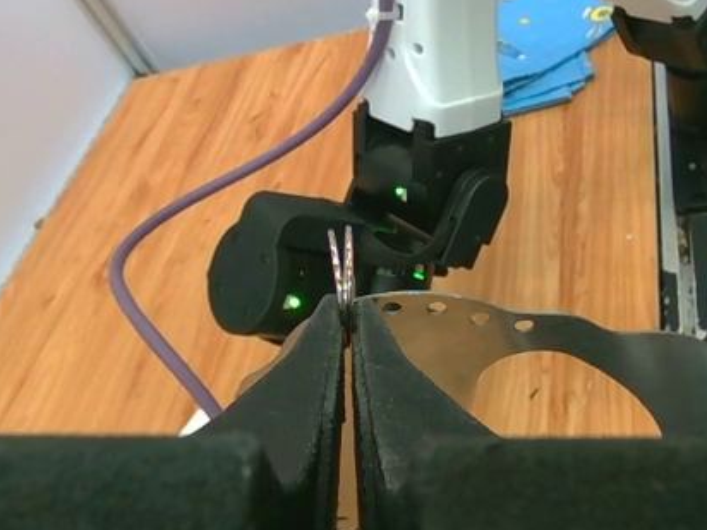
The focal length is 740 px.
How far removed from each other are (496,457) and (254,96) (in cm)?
90.1

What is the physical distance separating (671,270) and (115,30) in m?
0.852

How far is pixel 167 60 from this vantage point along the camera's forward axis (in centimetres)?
109.4

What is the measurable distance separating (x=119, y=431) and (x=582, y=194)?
438mm

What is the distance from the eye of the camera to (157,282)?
2.463 feet

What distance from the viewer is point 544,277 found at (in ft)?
1.860

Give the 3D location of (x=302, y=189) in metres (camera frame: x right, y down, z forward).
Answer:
(-0.051, -0.077, 0.749)

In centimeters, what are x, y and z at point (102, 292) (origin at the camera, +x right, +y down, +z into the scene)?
(-26.4, 2.8, 77.8)

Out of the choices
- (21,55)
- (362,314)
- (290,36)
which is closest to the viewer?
(362,314)

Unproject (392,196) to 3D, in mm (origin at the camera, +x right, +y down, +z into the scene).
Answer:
(20, -37, 391)

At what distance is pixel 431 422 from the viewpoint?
86mm

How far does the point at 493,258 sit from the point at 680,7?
231 millimetres

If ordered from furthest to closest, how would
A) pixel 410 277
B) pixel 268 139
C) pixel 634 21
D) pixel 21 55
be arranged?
1. pixel 21 55
2. pixel 268 139
3. pixel 634 21
4. pixel 410 277

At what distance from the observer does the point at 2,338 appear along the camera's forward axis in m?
0.795

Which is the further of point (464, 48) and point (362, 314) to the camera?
point (464, 48)

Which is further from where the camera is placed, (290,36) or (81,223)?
(290,36)

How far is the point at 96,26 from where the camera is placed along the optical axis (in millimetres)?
1042

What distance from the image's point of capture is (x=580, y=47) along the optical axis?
699 mm

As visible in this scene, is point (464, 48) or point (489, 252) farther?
point (489, 252)

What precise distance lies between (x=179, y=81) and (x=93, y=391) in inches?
19.26

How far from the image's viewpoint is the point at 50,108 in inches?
38.07

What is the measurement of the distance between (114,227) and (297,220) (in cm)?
55.5

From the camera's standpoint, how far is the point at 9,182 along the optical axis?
904 millimetres
